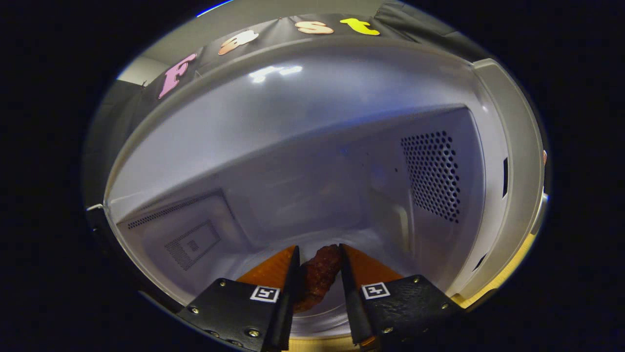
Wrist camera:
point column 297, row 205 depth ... 28 centimetres
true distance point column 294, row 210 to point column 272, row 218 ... 5 centimetres
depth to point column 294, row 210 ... 28 centimetres
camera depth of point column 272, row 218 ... 28 centimetres
